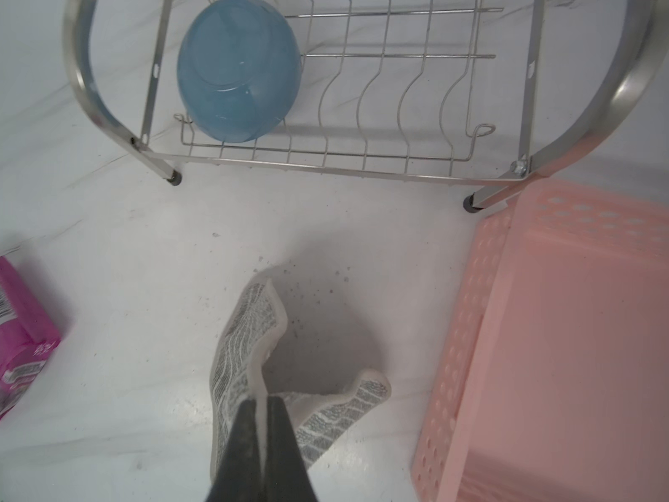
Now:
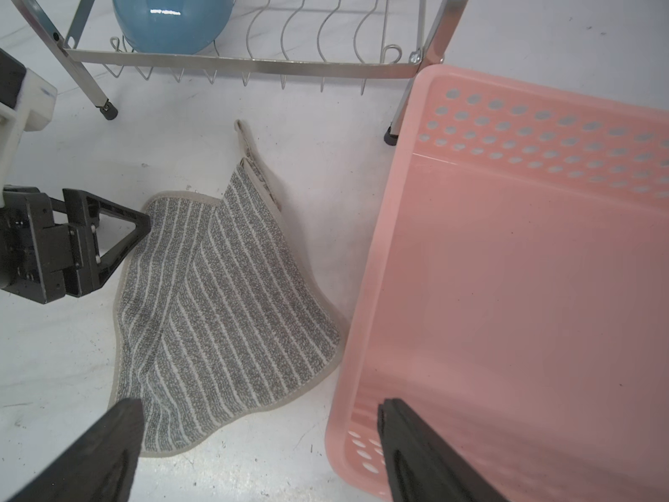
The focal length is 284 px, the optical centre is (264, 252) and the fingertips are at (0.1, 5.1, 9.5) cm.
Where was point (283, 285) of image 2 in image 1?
[361, 361]
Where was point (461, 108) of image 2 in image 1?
[572, 210]
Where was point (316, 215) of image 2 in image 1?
[390, 290]
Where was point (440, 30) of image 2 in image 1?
[568, 156]
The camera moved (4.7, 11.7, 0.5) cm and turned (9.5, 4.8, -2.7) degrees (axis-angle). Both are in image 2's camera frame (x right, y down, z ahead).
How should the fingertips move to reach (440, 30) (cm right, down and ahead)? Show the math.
Same point in image 1: (568, 156)
Lens distortion: small
Without the rotation = (568, 156) rotated by (-9.5, -4.8, 2.7) degrees = (515, 224)
Parallax in y = 224 - 30 = 194 px
Pixels from centre = 224 - 252 = -28 px
Depth = (focal length × move down - pixels from centre × move ahead) / parallax = (284 × 11.7 - (-28) × 0.5) / 194 = (3322.8 - (-14)) / 194 = 3336.8 / 194 = 17.2 cm
Right of the camera ≈ 10.7 cm
Down from the camera ≈ -12.5 cm
From the fingertips = (right, down, depth) - fingertips = (10.7, -12.5, 17.2) - (0.1, 5.1, 9.5) = (10.6, -17.6, 7.7) cm
Between the fingers? no
